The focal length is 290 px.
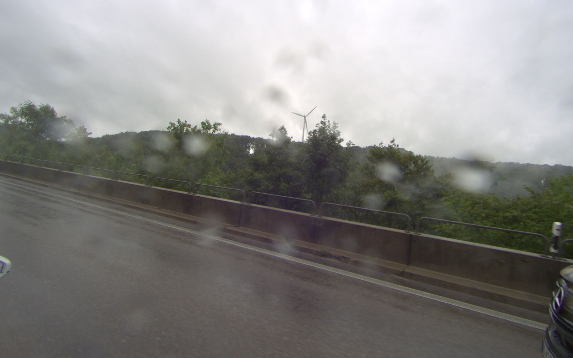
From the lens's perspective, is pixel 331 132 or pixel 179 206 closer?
pixel 179 206

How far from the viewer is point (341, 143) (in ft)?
47.1

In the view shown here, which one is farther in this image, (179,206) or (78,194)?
(78,194)

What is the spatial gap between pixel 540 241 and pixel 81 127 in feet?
152

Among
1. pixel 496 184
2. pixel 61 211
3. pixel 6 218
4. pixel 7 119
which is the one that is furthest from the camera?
pixel 7 119

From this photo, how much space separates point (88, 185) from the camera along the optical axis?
13846mm

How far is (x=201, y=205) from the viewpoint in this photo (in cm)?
1010

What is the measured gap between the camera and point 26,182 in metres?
15.7

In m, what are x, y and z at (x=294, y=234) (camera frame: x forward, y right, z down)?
(8.18, 0.18, 1.28)

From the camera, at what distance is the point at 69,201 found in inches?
423

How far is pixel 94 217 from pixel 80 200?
368 cm

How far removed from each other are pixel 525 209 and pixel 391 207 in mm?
5254

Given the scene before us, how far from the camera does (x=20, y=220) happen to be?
665 cm

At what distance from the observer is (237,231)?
27.6 feet

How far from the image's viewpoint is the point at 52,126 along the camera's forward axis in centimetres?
2786

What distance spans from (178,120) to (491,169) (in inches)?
789

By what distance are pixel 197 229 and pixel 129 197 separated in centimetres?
553

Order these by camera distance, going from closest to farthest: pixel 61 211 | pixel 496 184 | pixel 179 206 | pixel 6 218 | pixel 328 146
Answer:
pixel 6 218 → pixel 61 211 → pixel 179 206 → pixel 328 146 → pixel 496 184

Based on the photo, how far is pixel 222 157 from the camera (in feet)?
95.8

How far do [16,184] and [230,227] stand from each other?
11892 millimetres

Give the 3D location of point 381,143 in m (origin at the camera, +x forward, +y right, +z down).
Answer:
(16.53, 5.28, -2.37)

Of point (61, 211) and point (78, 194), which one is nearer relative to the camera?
point (61, 211)

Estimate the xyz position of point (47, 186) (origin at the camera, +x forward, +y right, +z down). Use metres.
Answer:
(14.53, -11.83, -0.04)
